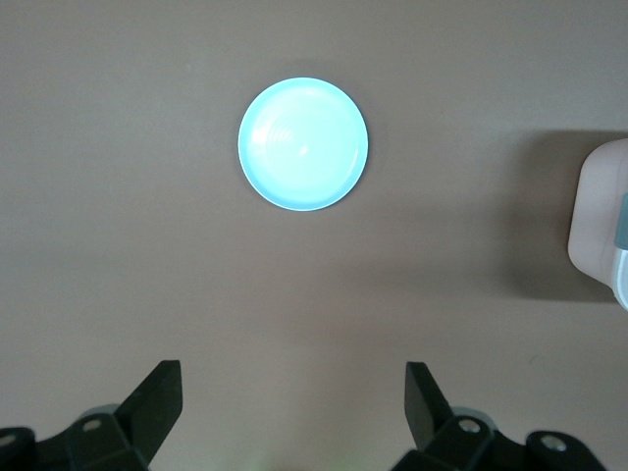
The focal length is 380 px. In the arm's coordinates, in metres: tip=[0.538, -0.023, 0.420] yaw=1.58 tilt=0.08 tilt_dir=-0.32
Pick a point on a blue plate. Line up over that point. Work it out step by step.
Blue plate: at (302, 144)
Going straight down, the gripper lands at: (317, 235)
Gap right in the image ≈ -0.019 m
Gap up in the image ≈ 0.136 m
Image right, in the arm's axes = (cos(yaw), sin(yaw)) = (cos(1.58), sin(1.58)) = (-0.009, 1.000)
Image up, in the arm's axes = (-sin(yaw), cos(yaw)) = (-1.000, -0.009)
Move = gap right · image right + gap up · image up = -0.019 · (-0.009, 1.000) + 0.136 · (-1.000, -0.009) = (-0.136, -0.020) m
Goal = tip + move = (0.538, -0.023) + (-0.136, -0.020) = (0.402, -0.043) m
Length of the move = √((-0.136)² + (-0.020)²) = 0.137 m
Already lined up (within 0.02 m)? 0.137 ≥ 0.02, so no
